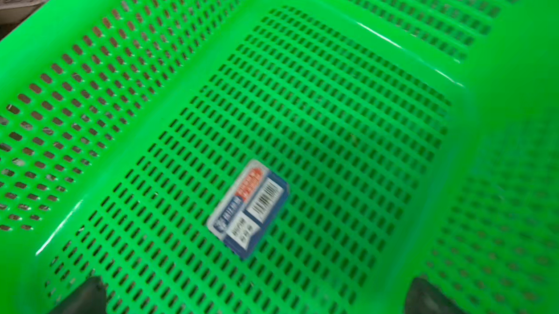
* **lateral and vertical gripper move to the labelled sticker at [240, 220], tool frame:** 0.4 in left, then 2.3 in down
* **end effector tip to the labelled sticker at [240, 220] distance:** 4.2 in
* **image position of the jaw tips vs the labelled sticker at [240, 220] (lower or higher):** lower
